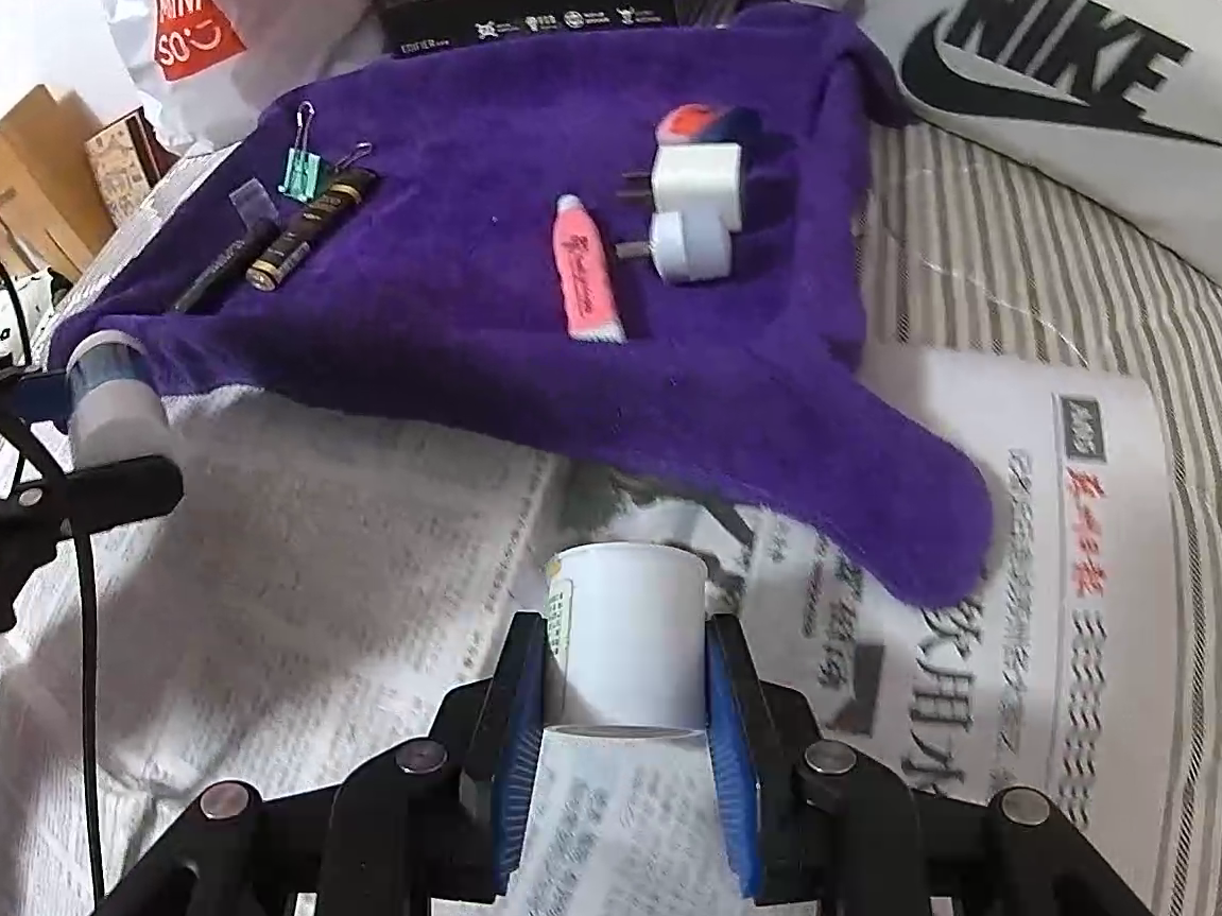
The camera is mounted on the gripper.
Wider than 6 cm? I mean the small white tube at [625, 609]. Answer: No.
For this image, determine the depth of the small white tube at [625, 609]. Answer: Roughly 10.6 cm.
